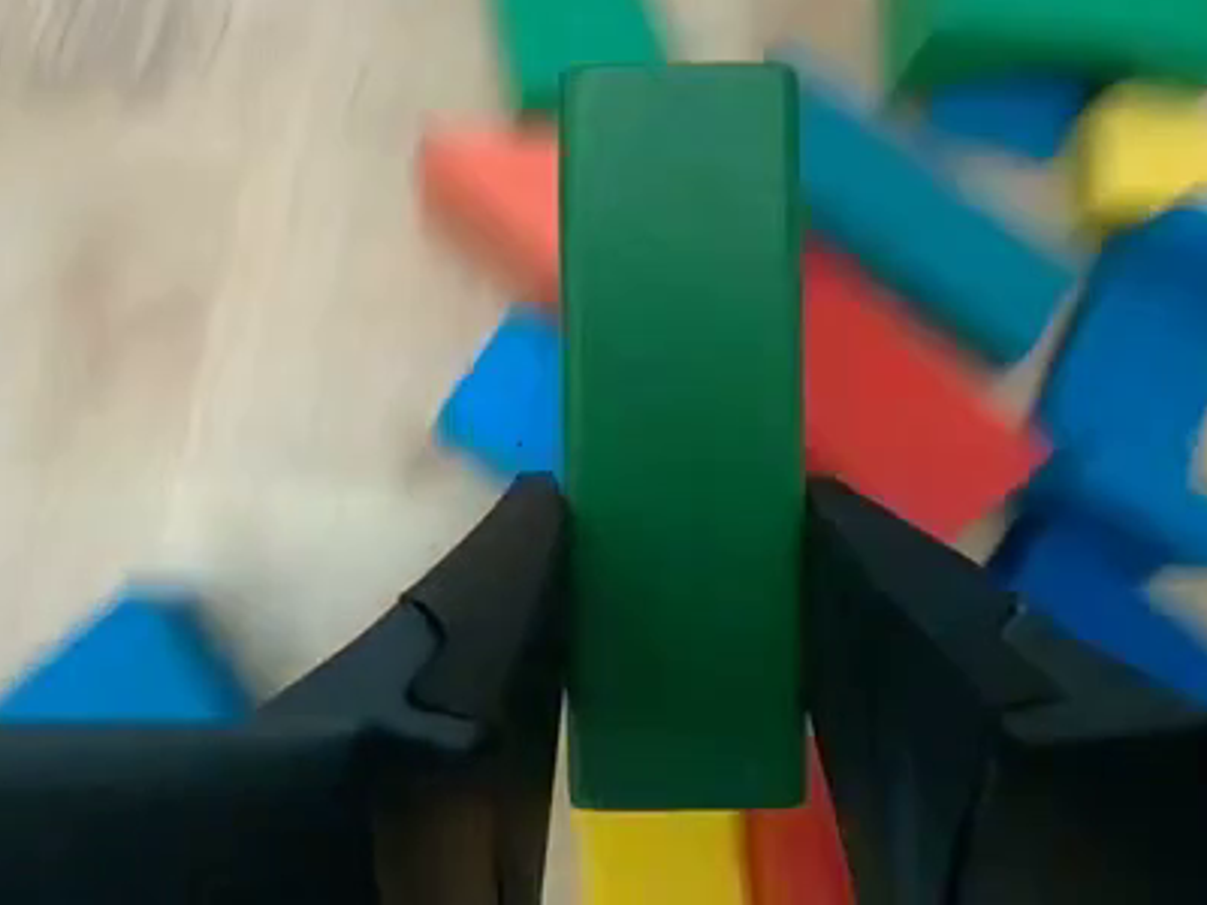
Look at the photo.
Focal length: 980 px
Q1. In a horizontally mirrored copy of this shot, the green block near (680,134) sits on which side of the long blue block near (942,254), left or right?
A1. right

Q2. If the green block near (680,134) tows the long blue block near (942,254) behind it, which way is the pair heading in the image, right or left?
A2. left

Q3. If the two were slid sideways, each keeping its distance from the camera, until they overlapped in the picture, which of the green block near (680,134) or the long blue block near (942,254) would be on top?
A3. the green block

